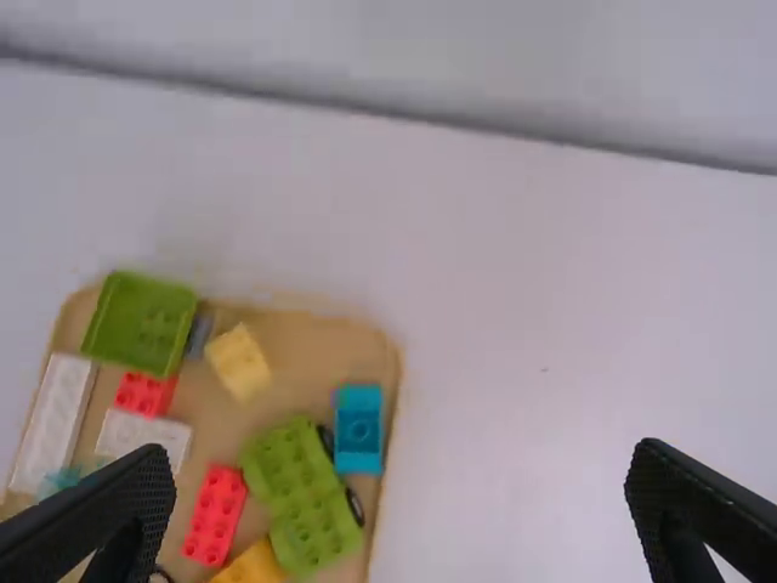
Query: Tell me the distance between the tan tray at column 319, row 349 and the yellow block at column 236, row 357. Report lengths in millimeters. Reply in plain English.
Result: Roughly 61 mm in a straight line.
Query: What width must the gripper clear to close on the yellow block at column 236, row 357? Report lengths in millimeters. Reply in plain English.
Result: 34 mm or so.
Query: Where along the depth axis is the tan tray, counting from the camera? Report lengths in millimeters. Reply in plain English.
Result: 362 mm from the camera.
